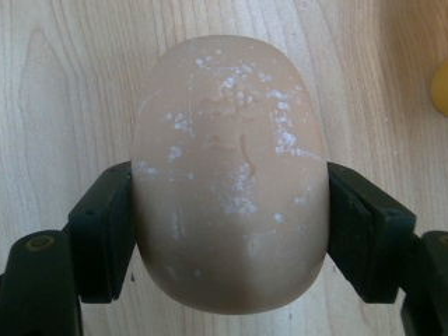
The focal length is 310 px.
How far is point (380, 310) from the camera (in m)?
0.135
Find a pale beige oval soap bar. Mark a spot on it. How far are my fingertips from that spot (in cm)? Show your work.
Where the fingertips would meet: pixel (226, 185), depth ≈ 11.2 cm
Pale beige oval soap bar: pixel (230, 178), depth ≈ 7.1 cm
Ahead = object depth − fingertip depth = 7.1 − 11.2 = -4.1 cm
Right of the fingertips ≈ -0.2 cm
Down from the fingertips ≈ -0.4 cm
Straight-line distance = √(ahead² + right² + down²) = √((-4.1)² + (-0.2)² + (-0.4)²) = 4.1 cm
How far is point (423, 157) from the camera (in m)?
0.133
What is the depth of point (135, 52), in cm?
13.1
